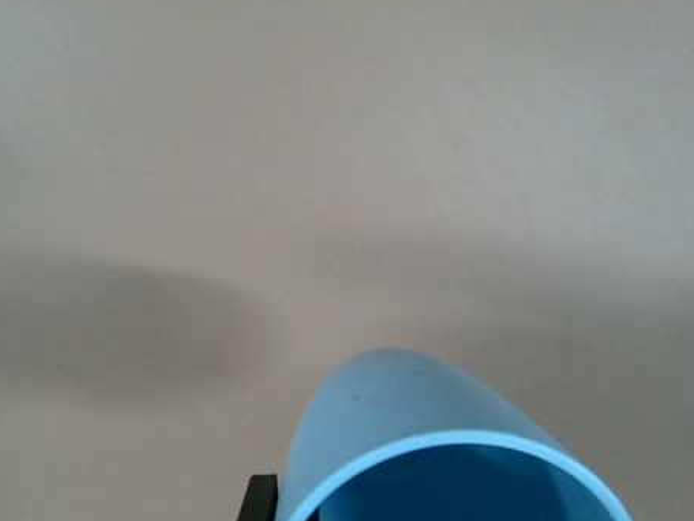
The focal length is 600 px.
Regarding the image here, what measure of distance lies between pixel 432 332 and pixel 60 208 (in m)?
0.214

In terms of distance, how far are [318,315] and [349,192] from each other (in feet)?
0.231

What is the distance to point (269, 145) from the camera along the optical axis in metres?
0.316

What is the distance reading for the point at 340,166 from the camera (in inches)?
12.76

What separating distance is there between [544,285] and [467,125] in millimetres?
104

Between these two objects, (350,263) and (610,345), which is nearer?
(350,263)

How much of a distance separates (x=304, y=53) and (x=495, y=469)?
0.734 feet

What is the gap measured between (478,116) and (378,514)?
0.726 feet

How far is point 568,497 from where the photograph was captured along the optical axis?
0.468ft

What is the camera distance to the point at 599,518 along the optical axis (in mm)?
127

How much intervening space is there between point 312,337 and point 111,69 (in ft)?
0.569

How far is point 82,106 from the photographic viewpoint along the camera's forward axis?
296 millimetres

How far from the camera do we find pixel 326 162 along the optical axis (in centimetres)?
32.2

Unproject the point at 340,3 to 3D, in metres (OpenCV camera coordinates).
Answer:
(-0.004, -0.129, 0.310)

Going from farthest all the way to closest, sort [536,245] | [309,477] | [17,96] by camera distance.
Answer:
[536,245] > [17,96] > [309,477]

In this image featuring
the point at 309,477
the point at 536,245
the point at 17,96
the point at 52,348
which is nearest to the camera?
the point at 309,477

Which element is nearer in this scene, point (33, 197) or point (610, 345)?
point (33, 197)

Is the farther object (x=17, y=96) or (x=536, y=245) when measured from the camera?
(x=536, y=245)

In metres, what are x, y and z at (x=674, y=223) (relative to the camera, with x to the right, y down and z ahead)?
(0.195, -0.021, 0.364)

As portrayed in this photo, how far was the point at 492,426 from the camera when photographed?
117 millimetres

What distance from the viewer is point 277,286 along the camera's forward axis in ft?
1.080

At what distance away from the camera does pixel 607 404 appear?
0.378 metres

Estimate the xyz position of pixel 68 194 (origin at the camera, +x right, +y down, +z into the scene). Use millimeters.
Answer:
(-143, -34, 302)
